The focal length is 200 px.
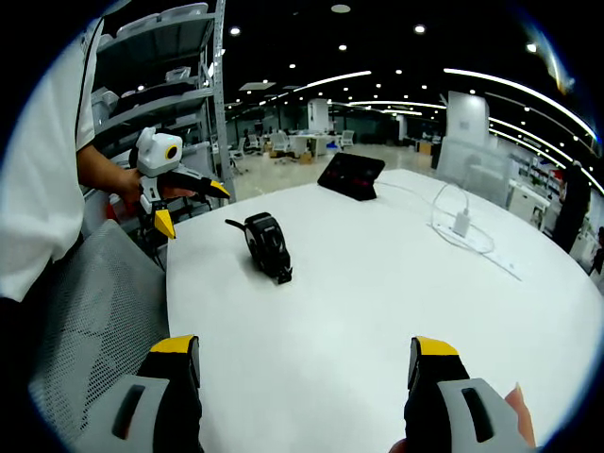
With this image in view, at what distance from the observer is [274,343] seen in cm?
20.8

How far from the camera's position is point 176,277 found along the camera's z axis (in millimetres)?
306

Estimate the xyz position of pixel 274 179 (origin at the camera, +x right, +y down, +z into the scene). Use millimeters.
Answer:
(-511, -1025, 3254)

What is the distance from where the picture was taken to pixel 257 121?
16.415 feet

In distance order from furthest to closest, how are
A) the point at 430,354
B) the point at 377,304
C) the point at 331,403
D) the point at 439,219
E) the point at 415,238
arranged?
the point at 439,219, the point at 415,238, the point at 377,304, the point at 331,403, the point at 430,354

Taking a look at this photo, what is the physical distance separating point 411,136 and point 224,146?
5863 mm

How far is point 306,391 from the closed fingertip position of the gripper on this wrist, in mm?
94

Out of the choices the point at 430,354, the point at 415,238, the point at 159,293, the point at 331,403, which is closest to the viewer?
the point at 430,354

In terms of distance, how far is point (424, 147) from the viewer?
436.8 centimetres

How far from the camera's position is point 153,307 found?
0.25 metres

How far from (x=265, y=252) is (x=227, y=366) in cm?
16.9

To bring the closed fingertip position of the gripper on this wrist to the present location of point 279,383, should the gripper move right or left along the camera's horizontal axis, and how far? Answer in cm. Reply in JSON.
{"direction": "left", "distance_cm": 2.9}

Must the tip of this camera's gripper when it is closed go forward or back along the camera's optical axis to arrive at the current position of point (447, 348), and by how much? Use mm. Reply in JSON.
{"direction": "back", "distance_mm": 46}

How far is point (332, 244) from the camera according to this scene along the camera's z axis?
0.37m

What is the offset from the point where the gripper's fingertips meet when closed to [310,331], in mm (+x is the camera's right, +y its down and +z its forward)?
(3, 47, 96)

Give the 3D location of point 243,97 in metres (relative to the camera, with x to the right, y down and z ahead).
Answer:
(-1.759, -4.159, 4.549)

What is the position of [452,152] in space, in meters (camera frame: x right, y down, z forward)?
(0.827, -0.491, 0.809)

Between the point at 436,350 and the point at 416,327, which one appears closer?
the point at 436,350

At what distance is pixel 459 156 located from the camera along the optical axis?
0.79m

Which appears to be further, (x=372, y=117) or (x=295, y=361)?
(x=372, y=117)

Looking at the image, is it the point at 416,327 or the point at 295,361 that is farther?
the point at 416,327

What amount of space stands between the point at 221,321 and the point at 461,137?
5.40m

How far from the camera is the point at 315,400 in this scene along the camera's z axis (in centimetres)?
14.8

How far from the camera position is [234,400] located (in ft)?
0.47

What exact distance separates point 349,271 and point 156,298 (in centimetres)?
33.4

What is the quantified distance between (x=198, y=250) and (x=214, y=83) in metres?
0.84

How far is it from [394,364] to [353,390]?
0.06 metres
